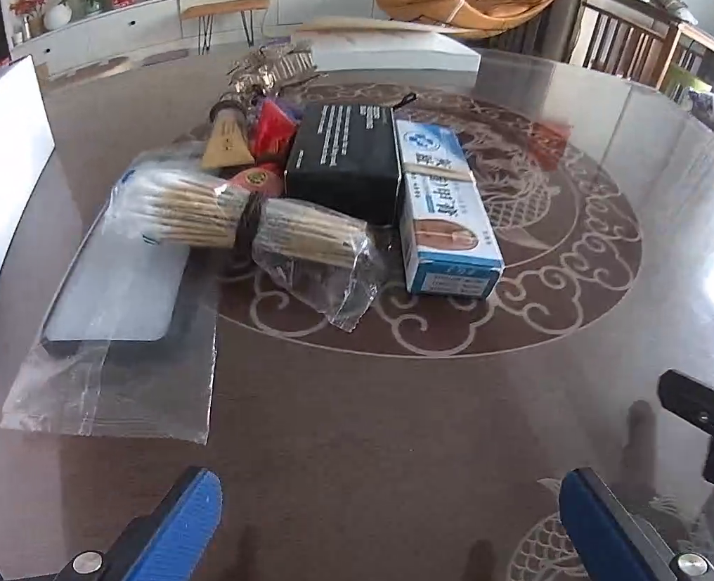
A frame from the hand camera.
Prompt: Estimate the true distance between pixel [71, 474] and pixel [530, 257]. Tell me briefly.
Response: roughly 10.8 in

Prompt: How far into the scene is pixel [71, 474], counting from the camera? Tell me briefly.
Response: Roughly 5.8 in.

Prompt: How far away from the viewer does pixel [530, 257] sit? Answer in a sentence.
Response: I'd estimate 10.0 in.

Prompt: Checking: how far is pixel [414, 506] from my camera right now? Answer in a sentence.
Response: Its depth is about 5.9 in.

Prompt: For pixel [326, 484] and pixel [257, 91], which is farther from the camera? Answer in a sentence.
Response: That's pixel [257, 91].

Prompt: which is deeper pixel [295, 216] or pixel [93, 97]
Answer in a sentence.
Response: I'd go with pixel [93, 97].

